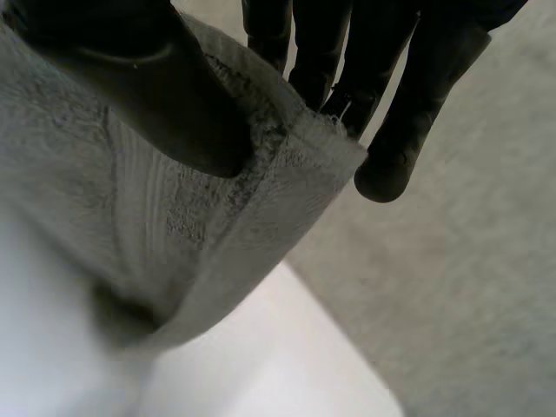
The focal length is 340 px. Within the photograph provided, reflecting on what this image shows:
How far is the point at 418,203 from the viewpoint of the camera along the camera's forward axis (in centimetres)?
61.8

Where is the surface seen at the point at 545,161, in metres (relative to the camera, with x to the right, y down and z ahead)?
(0.426, -0.070, 0.534)

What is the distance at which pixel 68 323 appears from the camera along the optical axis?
1.268ft

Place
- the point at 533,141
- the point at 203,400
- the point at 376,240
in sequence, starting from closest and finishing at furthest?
the point at 203,400 → the point at 533,141 → the point at 376,240

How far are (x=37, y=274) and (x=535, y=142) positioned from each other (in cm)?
72.8

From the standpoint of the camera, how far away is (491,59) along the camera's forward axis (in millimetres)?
555

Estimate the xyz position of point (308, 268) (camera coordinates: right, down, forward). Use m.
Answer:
(0.071, 0.132, 0.717)

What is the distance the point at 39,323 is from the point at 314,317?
451mm

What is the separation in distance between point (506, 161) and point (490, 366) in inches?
13.88

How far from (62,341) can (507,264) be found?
2.140ft

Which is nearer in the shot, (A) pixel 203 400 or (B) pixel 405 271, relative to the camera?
(A) pixel 203 400

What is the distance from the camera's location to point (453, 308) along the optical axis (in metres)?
0.605

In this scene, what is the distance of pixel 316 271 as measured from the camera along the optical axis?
2.328 feet

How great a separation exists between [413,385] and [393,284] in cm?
19.5

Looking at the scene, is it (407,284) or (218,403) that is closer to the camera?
(218,403)

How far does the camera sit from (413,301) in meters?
0.633

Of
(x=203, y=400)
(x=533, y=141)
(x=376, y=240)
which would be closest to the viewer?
(x=203, y=400)

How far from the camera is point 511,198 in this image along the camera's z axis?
557 mm

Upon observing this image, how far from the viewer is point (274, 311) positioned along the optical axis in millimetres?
599

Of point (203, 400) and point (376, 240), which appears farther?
point (376, 240)

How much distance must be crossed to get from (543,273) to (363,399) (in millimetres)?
369

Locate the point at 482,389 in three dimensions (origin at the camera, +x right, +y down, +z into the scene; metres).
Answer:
(0.364, 0.323, 0.594)

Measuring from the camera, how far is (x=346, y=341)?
677 millimetres
